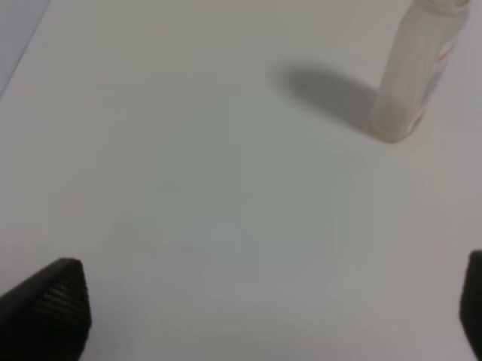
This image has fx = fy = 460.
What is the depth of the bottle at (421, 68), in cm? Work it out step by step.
Actual size ~ 5.1 cm
Endpoints: (390, 54), (440, 77)
Size in pixels = sqrt((440 - 390)**2 + (77 - 54)**2) = 55 px
Distance from the camera = focal length * actual size / size in pixels = 460 * 5.1 / 55 = 42.7 cm
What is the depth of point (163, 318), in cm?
35.5
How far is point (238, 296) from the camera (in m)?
0.366
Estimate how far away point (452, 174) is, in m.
0.440
